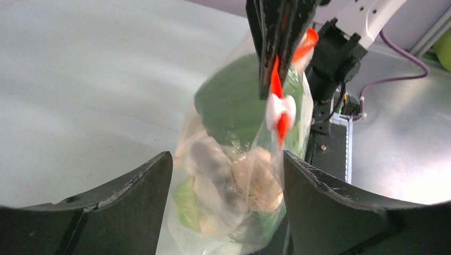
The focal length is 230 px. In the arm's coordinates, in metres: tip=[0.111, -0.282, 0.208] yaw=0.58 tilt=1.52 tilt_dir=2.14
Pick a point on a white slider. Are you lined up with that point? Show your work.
White slider: at (279, 106)
Going straight down, the gripper lands at: (210, 231)
Error right in the picture ~ 0.026 m
Error up in the picture ~ 0.010 m
Picture right, in the arm's axes = (cos(yaw), sin(yaw)) = (cos(0.58), sin(0.58)) = (0.836, 0.548)
Picture up, in the arm's axes = (-sin(yaw), cos(yaw)) = (-0.548, 0.836)
Move = error right * picture right + error up * picture up = 0.026 * (0.836, 0.548) + 0.010 * (-0.548, 0.836) = (0.016, 0.023) m
Goal = tip + move = (0.111, -0.282) + (0.016, 0.023) = (0.127, -0.259) m
Length of the move = sqrt(0.016**2 + 0.023**2) = 0.028 m
Lined up (within 0.02 m)? 0.028 >= 0.02, so no
